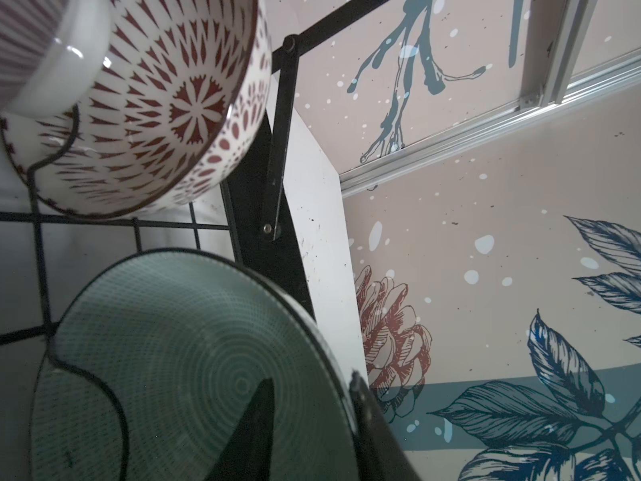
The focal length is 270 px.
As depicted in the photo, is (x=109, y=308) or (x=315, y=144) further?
(x=315, y=144)

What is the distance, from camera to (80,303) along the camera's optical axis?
0.087m

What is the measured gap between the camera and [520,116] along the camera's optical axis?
0.528 meters

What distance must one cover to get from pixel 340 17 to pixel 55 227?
17.4 centimetres

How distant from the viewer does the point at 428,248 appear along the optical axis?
54.1 cm

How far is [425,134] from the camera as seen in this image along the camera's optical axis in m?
0.586

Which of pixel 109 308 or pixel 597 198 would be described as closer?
pixel 109 308

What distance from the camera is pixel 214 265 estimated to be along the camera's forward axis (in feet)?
0.277

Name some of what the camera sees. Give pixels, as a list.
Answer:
- teal bowl [186,354]

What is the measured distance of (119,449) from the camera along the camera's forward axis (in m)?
0.101

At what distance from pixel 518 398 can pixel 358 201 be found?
43.8 cm

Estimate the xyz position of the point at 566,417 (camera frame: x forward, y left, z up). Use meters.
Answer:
(0.381, -0.331, -0.223)

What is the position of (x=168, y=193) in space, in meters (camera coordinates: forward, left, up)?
(0.083, 0.048, 0.014)

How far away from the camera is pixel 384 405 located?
1.589 feet

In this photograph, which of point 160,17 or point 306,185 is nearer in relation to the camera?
point 160,17

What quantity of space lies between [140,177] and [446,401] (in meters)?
0.508

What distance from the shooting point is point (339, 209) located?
0.541m

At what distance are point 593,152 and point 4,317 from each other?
0.703 meters
